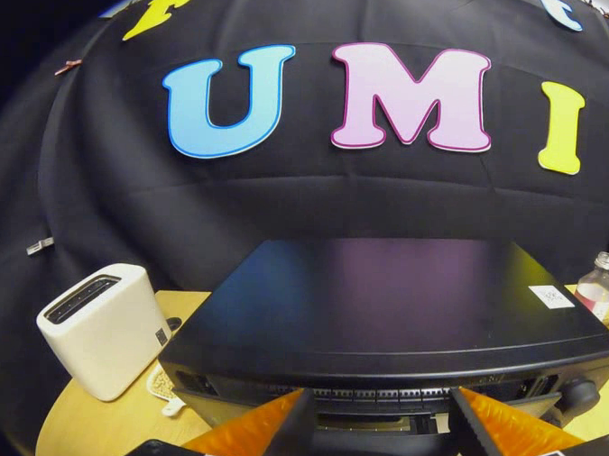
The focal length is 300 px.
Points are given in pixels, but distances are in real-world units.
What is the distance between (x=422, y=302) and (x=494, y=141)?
58.1cm

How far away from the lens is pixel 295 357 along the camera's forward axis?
0.163 m

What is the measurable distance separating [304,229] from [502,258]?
0.478 m

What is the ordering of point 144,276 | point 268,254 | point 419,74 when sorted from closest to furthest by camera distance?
1. point 268,254
2. point 144,276
3. point 419,74

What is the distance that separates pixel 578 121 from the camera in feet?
1.606

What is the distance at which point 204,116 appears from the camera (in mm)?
637

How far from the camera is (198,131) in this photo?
0.648m

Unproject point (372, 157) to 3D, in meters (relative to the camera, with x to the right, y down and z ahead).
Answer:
(0.138, -0.181, 0.620)

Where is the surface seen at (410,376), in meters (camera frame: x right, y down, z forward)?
(0.054, 0.092, 0.133)

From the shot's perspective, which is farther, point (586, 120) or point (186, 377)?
point (586, 120)

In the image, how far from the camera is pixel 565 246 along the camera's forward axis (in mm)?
595

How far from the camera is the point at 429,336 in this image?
16.2cm

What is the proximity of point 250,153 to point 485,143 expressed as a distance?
53.2 centimetres

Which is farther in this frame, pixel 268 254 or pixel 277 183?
pixel 277 183

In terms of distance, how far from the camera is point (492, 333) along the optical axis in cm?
15.1

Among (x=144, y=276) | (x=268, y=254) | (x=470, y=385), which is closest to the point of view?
(x=470, y=385)

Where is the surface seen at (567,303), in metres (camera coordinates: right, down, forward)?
(0.210, 0.062, 0.161)

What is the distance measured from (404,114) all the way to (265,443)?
2.180 ft

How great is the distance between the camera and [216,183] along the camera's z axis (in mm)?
681

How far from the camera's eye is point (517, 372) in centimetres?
11.6

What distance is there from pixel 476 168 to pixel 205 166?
2.061ft

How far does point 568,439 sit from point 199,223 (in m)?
0.763

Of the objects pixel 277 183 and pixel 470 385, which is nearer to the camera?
pixel 470 385
